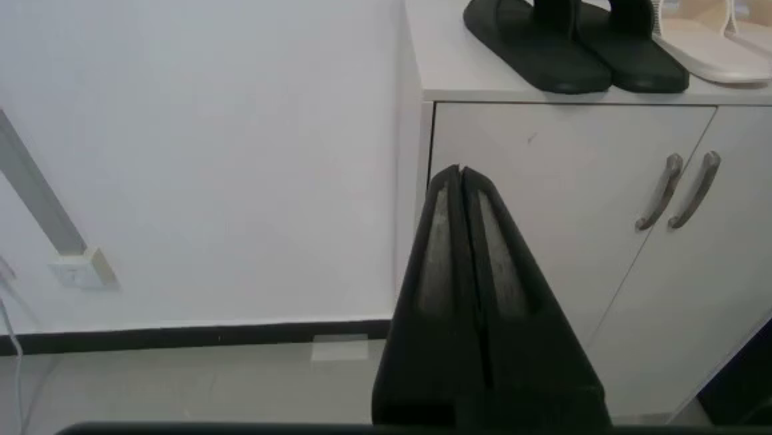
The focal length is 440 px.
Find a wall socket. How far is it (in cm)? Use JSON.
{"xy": [82, 270], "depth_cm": 60.9}
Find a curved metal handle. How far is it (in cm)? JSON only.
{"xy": [671, 176], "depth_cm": 31.8}
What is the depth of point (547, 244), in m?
0.341
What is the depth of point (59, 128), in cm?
50.5
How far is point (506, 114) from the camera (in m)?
0.267
